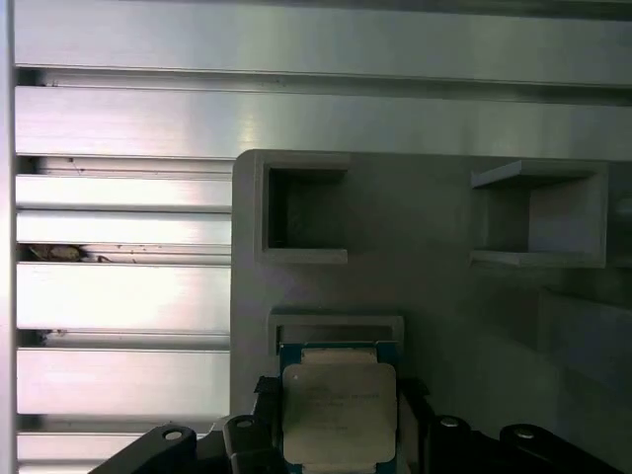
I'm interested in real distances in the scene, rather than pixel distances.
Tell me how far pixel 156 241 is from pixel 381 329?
4.29 inches

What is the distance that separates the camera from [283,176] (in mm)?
155

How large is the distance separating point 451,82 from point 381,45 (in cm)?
3.7

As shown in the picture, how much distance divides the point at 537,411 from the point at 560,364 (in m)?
0.024

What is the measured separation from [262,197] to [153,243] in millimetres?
73

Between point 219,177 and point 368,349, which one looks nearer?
point 368,349

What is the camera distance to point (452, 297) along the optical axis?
178mm

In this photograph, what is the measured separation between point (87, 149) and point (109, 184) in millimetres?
18

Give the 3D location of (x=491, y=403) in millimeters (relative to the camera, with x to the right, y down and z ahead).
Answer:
(82, 75, 181)

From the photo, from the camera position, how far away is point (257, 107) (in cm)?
17.8

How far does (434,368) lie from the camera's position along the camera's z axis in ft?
0.587

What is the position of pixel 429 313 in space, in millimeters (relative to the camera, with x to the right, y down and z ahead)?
(52, 33, 178)

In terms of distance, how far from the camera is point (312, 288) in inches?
6.91

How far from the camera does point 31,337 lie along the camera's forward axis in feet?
0.593

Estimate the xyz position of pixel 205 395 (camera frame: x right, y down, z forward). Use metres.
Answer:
(-0.051, 0.072, 0.181)

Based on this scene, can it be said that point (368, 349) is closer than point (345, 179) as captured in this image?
Yes

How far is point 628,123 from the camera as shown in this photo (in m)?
0.183

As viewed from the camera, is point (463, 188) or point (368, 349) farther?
point (463, 188)

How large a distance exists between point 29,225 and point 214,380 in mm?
111

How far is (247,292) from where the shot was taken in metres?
0.175

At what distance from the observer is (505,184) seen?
16.3cm
